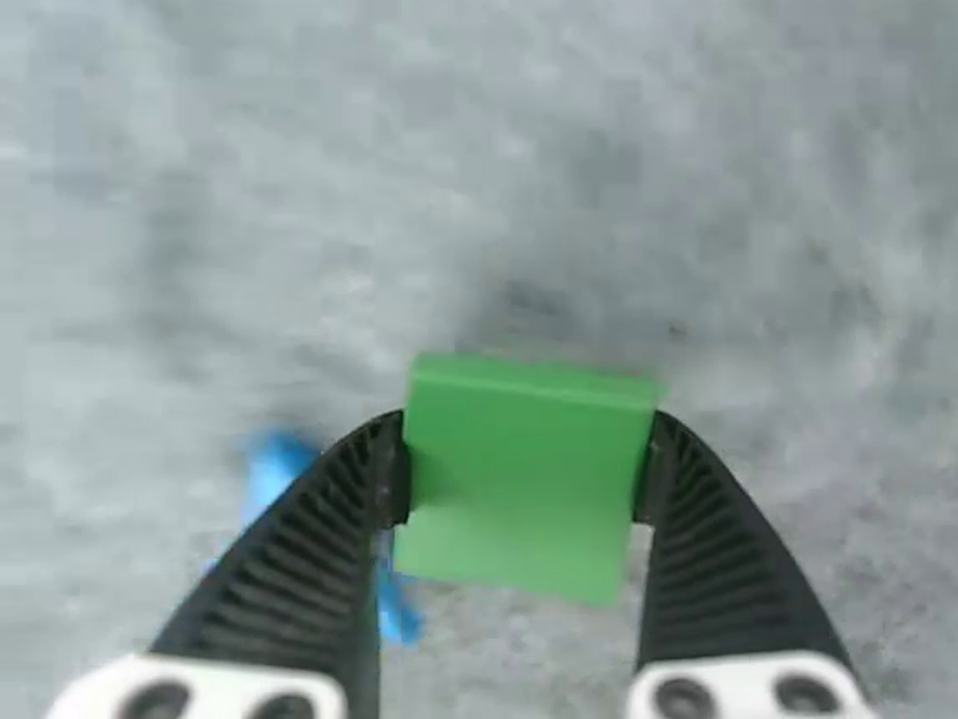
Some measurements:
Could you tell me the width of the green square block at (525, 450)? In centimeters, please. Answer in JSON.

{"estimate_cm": 3.6}

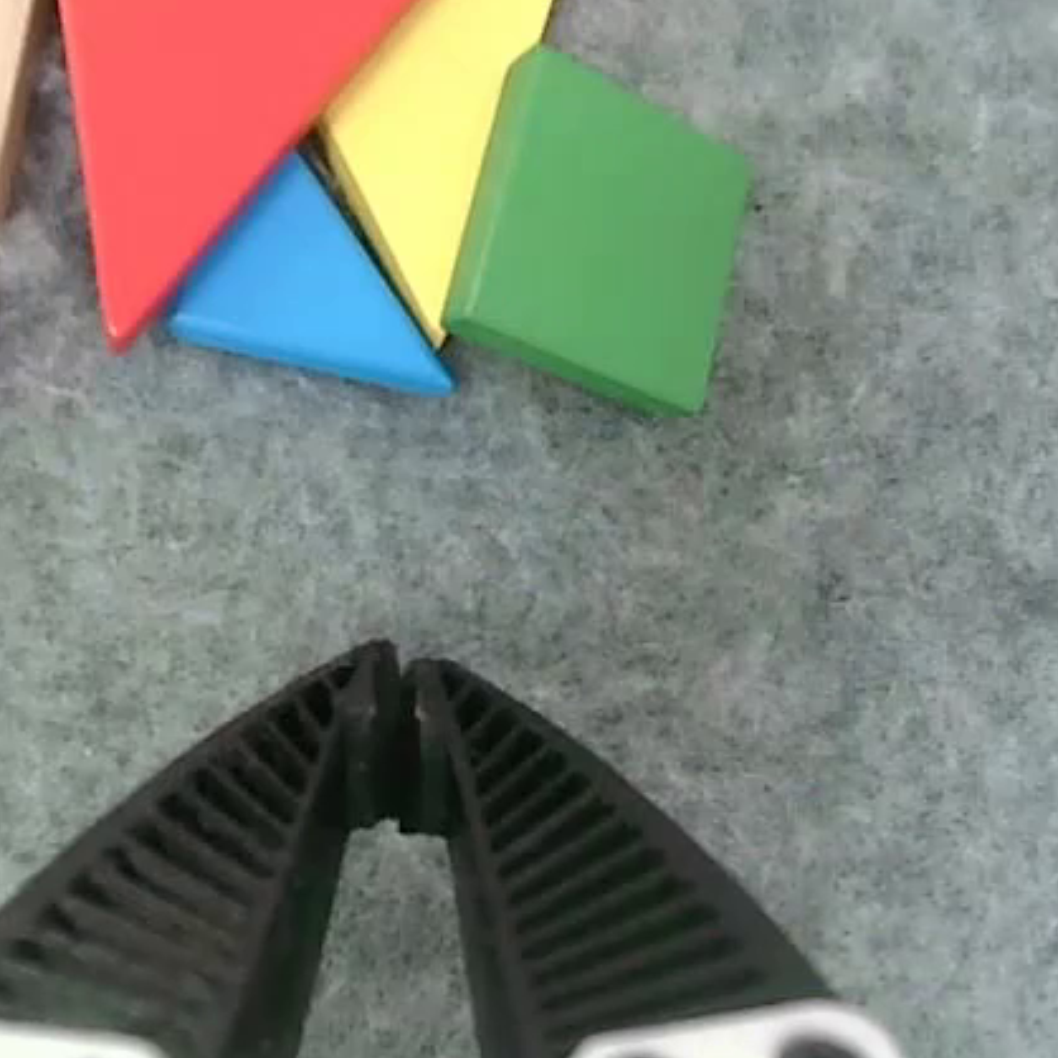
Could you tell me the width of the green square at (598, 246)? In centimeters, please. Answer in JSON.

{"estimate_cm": 3.4}

